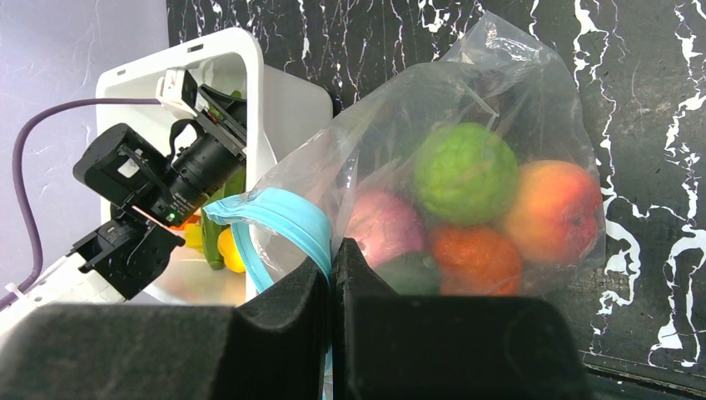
From the lens, the surface at (569, 206) is about 0.251 meters away.
The surface at (648, 104) has a depth from the camera of 0.269 meters.
The direct distance between the surface at (652, 107) and the surface at (648, 104) works out to 0.004 meters.
The z-distance from the camera to the surface at (680, 336) is 0.266 meters.
The distance from the camera to the surface at (233, 116) is 0.396 meters.
Subtracting the depth of the surface at (521, 344) from that of the surface at (652, 107) gives 0.236 meters.
Along the camera's viewing axis, the surface at (75, 61) is 0.622 meters out.
